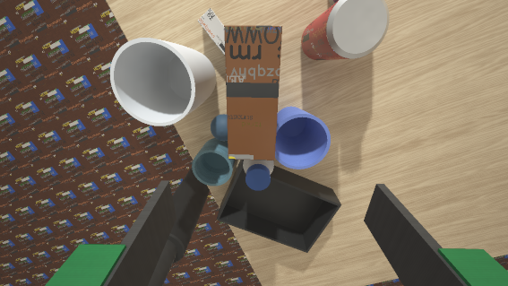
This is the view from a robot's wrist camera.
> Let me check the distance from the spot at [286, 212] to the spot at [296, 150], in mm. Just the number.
159
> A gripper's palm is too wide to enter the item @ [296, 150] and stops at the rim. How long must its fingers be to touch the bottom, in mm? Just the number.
89
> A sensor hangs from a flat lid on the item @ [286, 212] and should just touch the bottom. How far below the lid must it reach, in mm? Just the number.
44
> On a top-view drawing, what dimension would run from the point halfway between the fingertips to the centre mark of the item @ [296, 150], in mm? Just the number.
54
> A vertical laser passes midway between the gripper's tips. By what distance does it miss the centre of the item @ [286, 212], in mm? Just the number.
180
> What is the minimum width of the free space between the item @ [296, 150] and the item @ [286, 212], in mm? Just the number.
51
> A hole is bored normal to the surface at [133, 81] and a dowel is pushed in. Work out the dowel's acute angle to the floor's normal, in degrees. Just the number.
90
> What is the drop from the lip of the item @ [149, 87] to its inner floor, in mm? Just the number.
121
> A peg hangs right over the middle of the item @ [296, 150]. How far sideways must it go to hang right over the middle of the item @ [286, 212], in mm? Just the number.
148
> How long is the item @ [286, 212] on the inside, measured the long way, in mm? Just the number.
172
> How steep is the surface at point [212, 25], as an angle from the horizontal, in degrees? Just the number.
0
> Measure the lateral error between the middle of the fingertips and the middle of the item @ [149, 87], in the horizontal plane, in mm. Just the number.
122
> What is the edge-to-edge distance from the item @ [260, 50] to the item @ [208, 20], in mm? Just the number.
5
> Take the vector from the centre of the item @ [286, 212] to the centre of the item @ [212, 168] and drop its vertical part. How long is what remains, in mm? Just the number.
135
